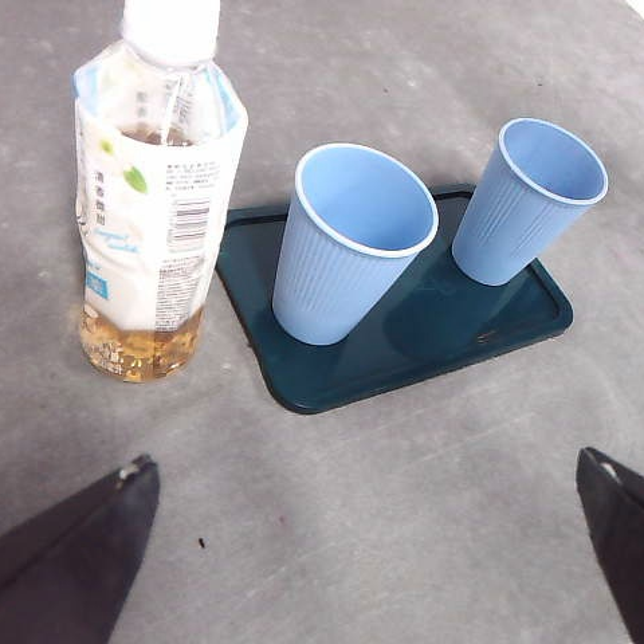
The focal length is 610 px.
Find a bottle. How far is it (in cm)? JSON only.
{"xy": [161, 114], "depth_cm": 22.0}
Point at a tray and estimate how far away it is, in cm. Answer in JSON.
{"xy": [438, 322], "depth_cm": 45.1}
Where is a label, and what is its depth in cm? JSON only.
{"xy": [152, 201], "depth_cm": 23.5}
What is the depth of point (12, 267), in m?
0.360
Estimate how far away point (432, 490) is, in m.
0.373
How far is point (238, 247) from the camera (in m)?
0.424
